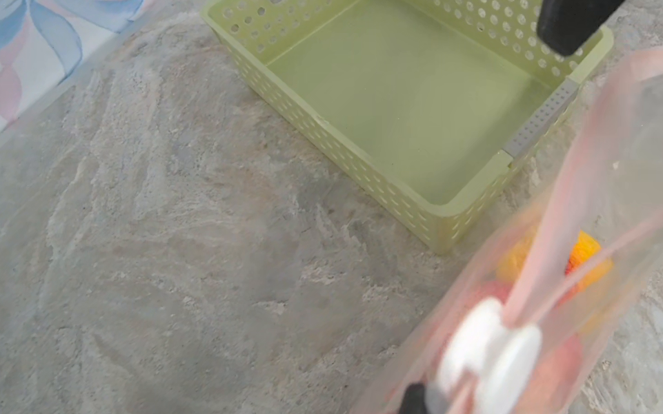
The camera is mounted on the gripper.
How far away does the spot at pixel <10, 190> sit from the point where this was shot? Answer in a sentence. Answer: It's about 47.8 cm away.
Looking at this photo, what's the depth of the spot at pixel <104, 348>? Answer in a sentence. Answer: It's roughly 38.5 cm from the lens.
Estimate how far from the lens the spot at pixel <388, 160> is. Answer in a sentence. Answer: The spot at pixel <388, 160> sits about 40.1 cm away.
